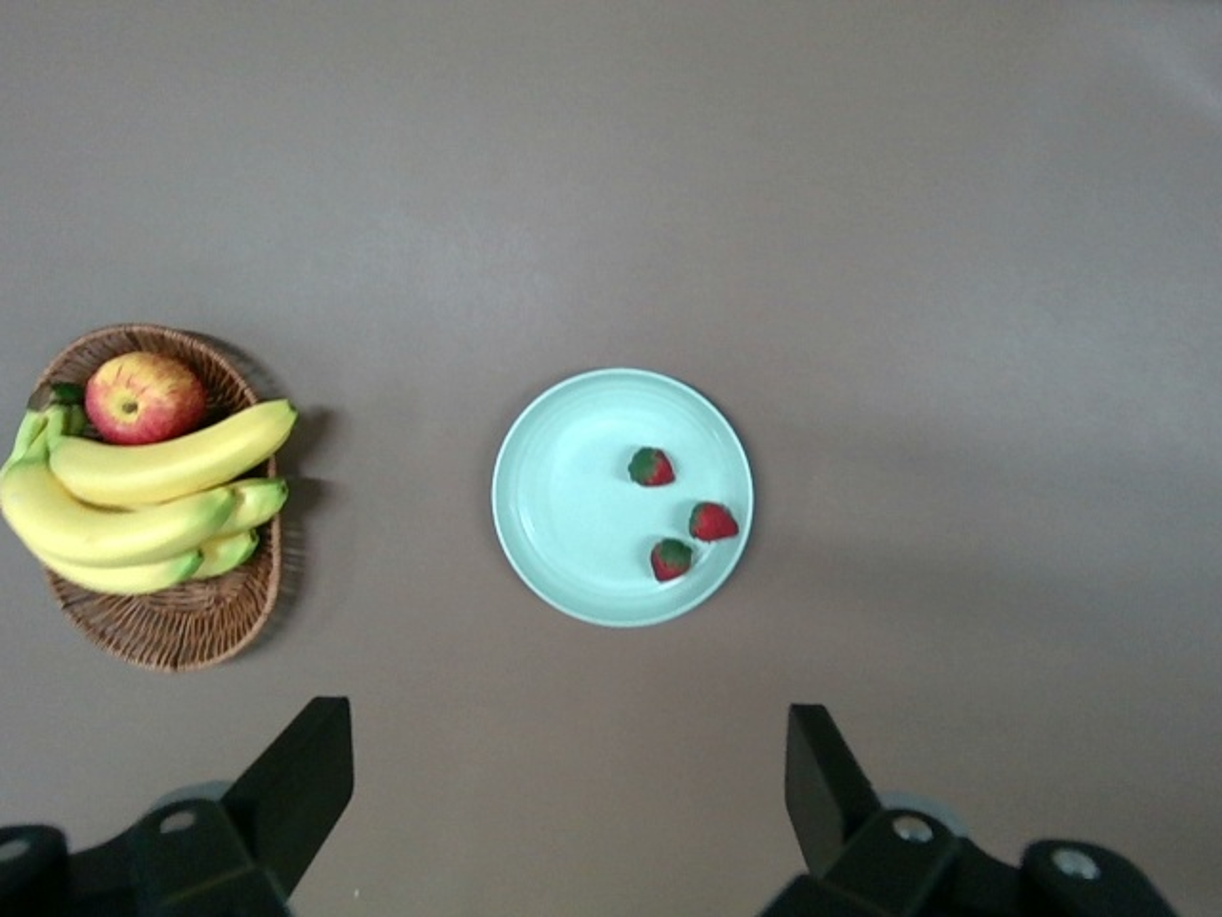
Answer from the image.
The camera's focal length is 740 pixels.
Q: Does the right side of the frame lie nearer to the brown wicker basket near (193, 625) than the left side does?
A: no
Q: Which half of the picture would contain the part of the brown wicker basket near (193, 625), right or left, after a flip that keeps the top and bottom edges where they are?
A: right
